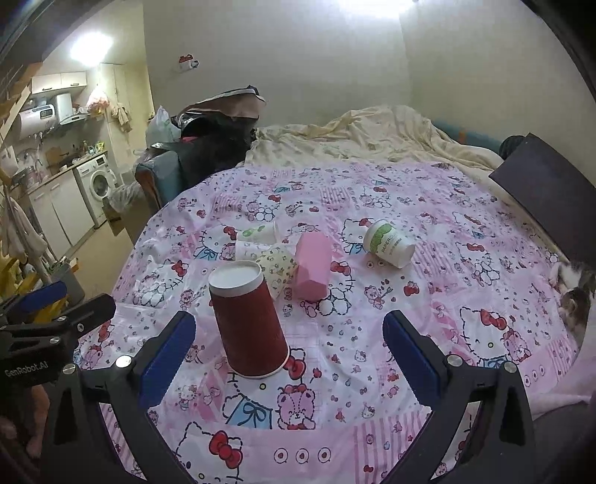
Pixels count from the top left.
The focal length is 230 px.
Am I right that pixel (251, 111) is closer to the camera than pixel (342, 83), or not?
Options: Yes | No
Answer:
Yes
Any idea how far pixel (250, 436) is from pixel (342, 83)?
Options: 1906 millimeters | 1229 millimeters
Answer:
1906 millimeters
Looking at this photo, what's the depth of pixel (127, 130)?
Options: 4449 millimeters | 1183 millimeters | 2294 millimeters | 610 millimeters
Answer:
2294 millimeters
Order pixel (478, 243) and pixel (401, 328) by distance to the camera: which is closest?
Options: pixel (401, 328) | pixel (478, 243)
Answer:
pixel (401, 328)
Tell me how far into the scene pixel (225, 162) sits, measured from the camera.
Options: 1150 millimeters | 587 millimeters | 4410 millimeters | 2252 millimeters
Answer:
1150 millimeters
